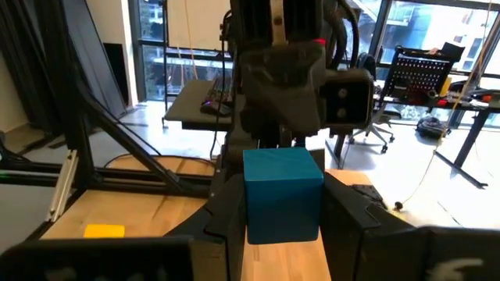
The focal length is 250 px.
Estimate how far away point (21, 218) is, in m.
0.516
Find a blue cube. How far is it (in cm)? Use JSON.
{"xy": [282, 194], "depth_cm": 9.5}
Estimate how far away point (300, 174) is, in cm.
9.5
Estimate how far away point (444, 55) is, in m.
1.953
